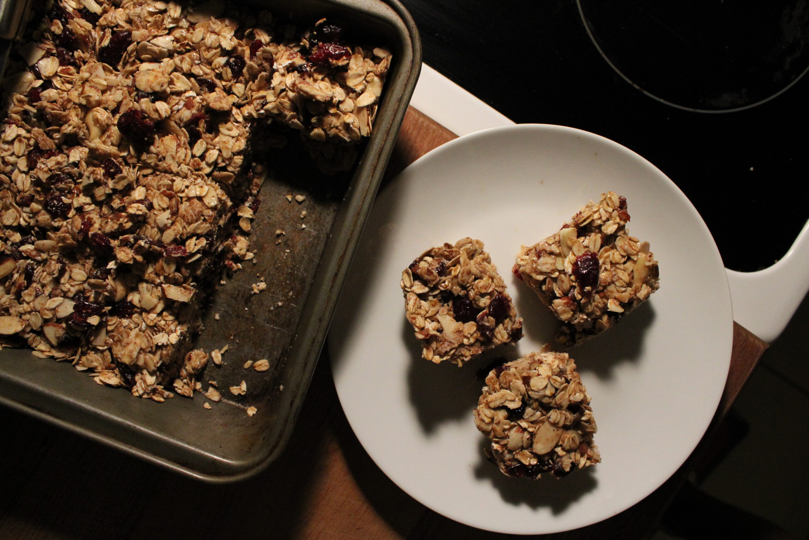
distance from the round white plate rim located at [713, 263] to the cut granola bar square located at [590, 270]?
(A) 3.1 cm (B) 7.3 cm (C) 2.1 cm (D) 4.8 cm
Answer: B
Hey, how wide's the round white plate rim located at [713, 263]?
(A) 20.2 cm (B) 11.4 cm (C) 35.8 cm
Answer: A
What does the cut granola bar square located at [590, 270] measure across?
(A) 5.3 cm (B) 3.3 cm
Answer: A
